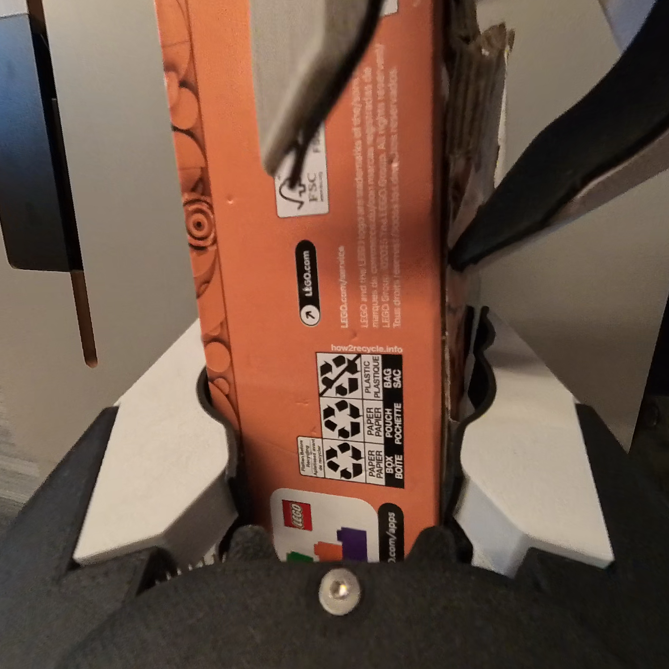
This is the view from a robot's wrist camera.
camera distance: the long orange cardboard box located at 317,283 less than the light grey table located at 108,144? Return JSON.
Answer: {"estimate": true}
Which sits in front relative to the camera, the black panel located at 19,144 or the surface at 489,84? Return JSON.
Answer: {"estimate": "surface at 489,84"}
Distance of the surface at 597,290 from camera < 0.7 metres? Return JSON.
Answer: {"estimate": true}
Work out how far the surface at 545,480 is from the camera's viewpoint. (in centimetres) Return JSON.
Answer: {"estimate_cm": 7}
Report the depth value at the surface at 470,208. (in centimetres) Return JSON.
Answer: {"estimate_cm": 8}
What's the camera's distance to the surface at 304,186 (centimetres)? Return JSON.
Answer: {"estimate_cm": 7}
